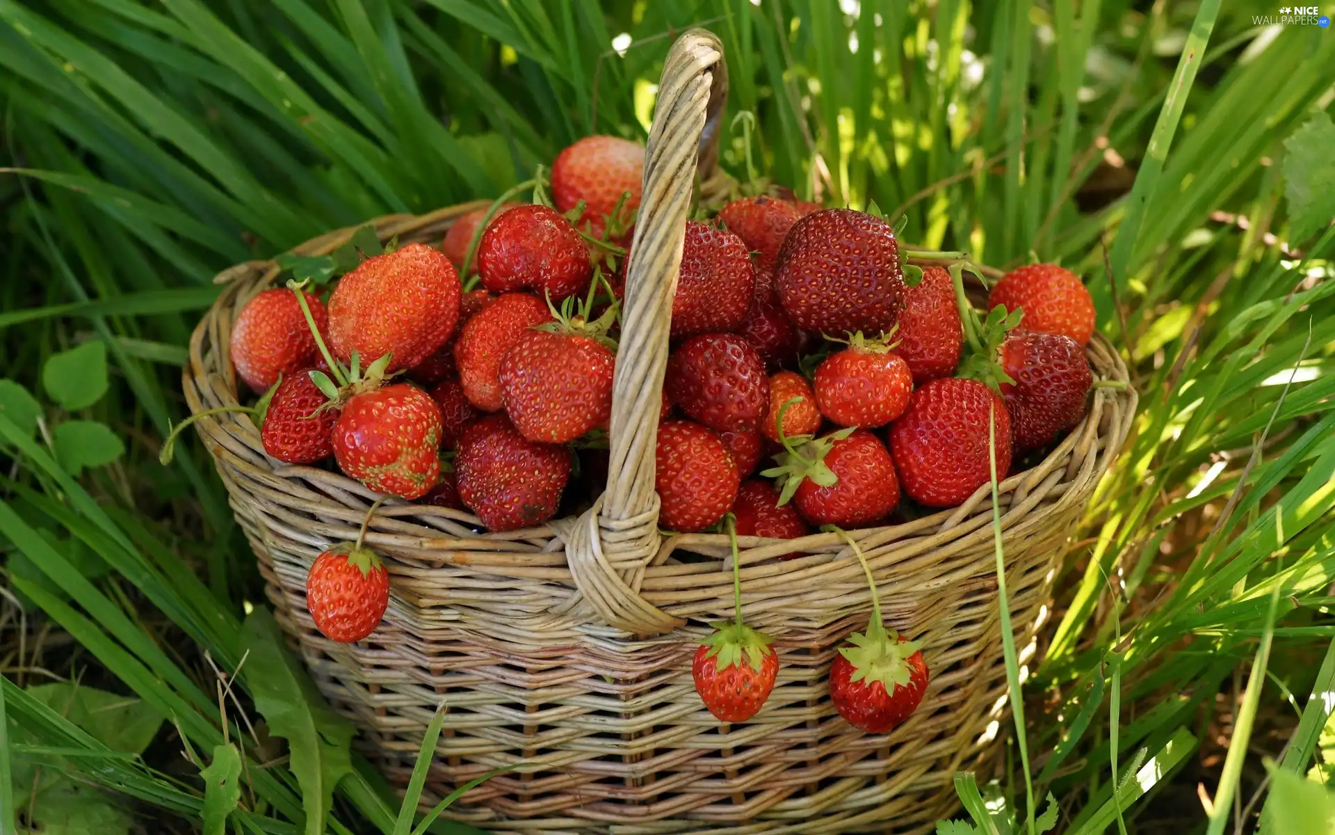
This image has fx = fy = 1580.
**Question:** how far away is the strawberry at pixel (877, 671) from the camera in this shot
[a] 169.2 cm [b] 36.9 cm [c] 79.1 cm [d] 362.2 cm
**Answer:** [b]

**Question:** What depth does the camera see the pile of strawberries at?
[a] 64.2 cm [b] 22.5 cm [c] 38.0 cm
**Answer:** [c]

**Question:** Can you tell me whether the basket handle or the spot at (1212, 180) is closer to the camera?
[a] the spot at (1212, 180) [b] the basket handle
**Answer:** [b]

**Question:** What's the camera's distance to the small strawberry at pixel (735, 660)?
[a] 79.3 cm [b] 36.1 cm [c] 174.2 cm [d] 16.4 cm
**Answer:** [b]

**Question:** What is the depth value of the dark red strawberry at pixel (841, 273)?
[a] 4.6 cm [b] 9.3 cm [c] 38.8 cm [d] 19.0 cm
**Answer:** [c]

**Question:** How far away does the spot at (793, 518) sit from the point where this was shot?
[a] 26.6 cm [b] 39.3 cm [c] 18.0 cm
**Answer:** [b]

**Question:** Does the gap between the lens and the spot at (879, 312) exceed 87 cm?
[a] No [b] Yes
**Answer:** [a]

